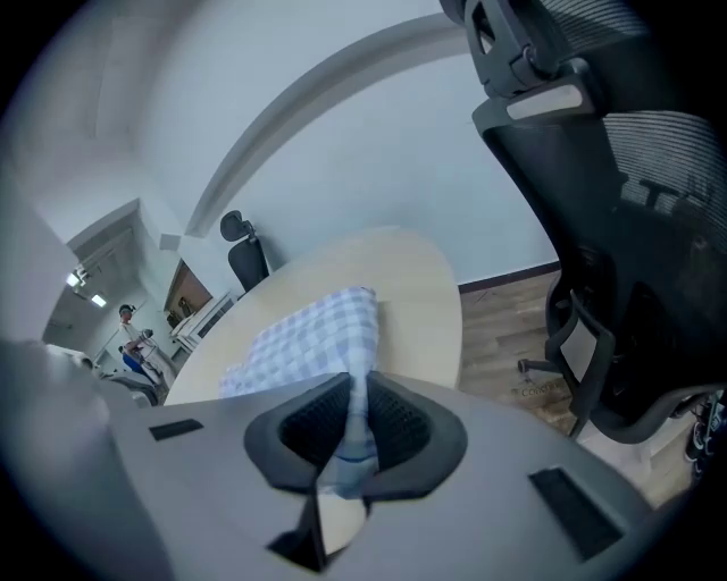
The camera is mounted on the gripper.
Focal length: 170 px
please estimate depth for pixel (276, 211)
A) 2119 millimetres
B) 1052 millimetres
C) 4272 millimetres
B) 1052 millimetres
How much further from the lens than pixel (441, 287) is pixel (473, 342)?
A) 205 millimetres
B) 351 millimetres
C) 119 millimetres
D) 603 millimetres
D) 603 millimetres
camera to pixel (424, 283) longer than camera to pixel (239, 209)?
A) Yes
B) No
B) No
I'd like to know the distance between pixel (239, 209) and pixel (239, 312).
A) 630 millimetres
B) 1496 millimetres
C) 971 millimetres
C) 971 millimetres
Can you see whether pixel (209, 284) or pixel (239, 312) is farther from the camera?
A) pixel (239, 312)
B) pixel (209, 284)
B) pixel (209, 284)
